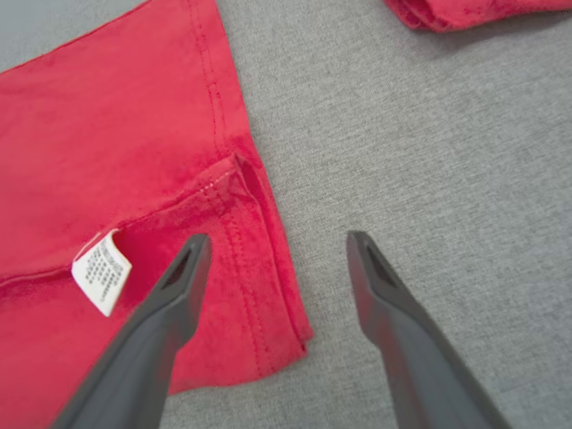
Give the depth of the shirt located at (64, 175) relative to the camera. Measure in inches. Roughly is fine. 7in
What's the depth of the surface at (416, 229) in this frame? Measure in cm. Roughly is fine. 14cm
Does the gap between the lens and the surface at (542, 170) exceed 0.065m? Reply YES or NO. YES
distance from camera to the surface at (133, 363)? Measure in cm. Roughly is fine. 6cm
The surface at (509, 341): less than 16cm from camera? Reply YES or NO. YES
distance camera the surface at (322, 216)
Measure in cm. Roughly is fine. 14cm
